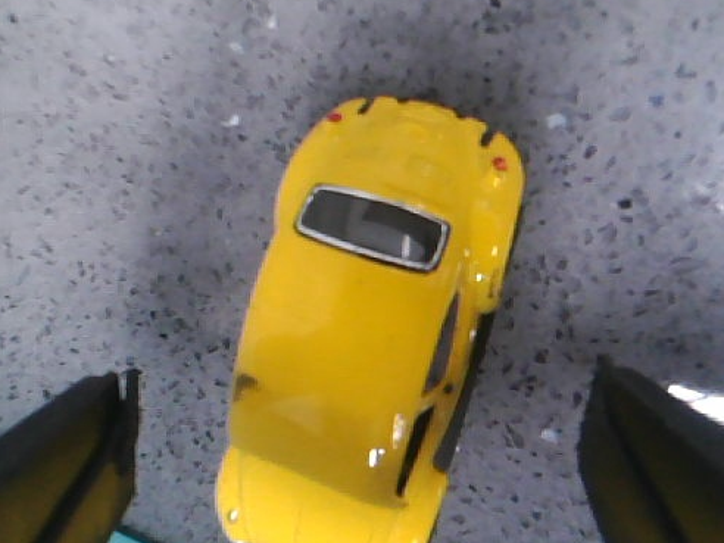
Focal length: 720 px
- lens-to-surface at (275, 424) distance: 12.7 centimeters
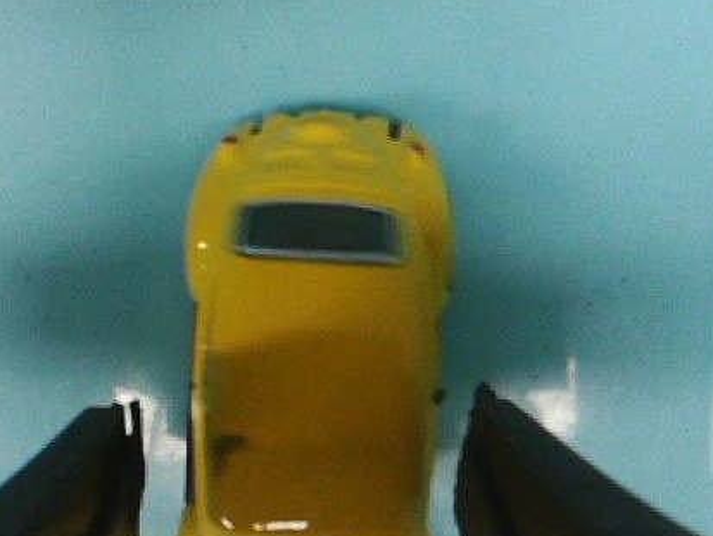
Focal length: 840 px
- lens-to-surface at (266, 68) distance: 15.7 centimeters
